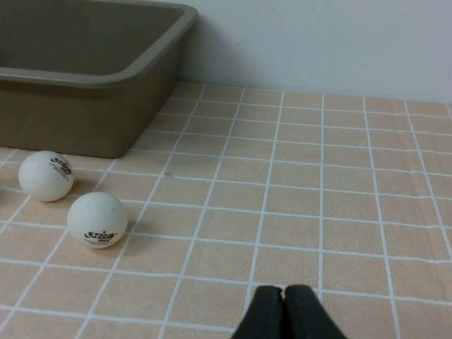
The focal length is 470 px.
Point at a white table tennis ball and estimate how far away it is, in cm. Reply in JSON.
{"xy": [46, 171], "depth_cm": 36.7}
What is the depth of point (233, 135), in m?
0.494
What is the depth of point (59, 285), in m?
0.318
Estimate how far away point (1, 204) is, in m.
0.386
